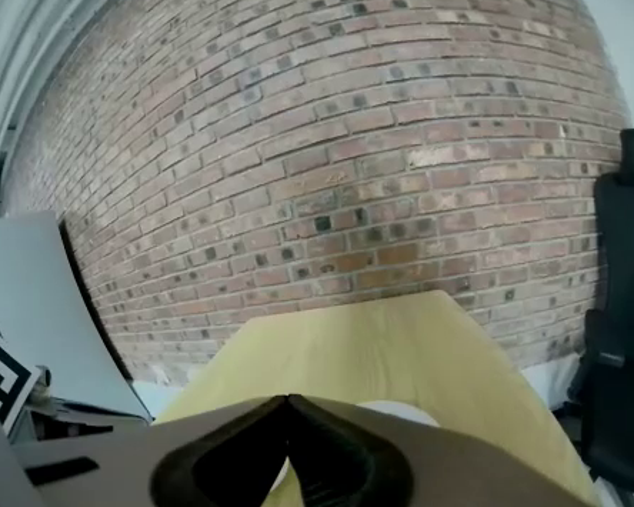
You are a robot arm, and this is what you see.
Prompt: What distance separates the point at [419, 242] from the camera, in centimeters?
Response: about 57.6 centimeters

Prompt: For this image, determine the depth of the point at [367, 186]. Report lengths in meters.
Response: about 0.567 meters

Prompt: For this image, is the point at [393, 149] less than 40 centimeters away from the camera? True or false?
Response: false

